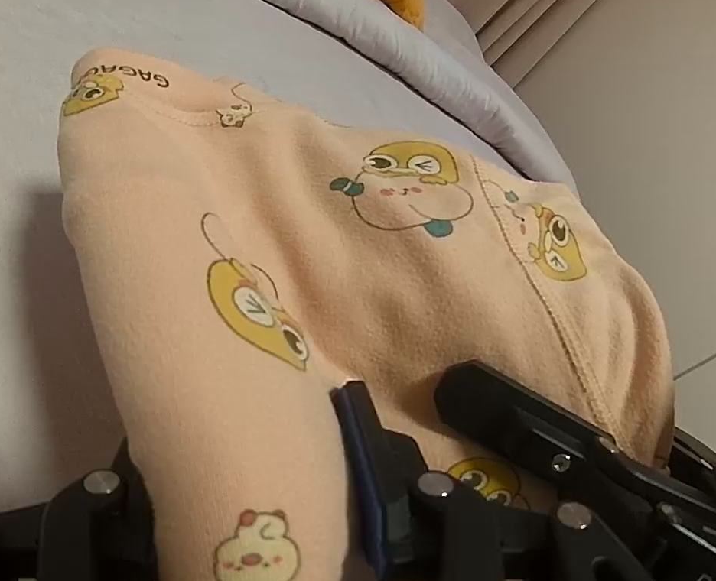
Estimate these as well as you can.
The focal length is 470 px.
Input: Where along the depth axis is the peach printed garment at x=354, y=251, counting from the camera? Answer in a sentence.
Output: The depth of the peach printed garment at x=354, y=251 is 0.129 m.
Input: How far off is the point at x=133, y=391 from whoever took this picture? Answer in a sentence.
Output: The estimated depth of the point at x=133, y=391 from the camera is 0.070 m.
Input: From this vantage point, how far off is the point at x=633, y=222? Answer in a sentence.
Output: The estimated depth of the point at x=633, y=222 from the camera is 1.271 m.
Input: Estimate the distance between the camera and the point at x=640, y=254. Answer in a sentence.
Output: From where the picture was taken, the point at x=640, y=254 is about 1.248 m away.
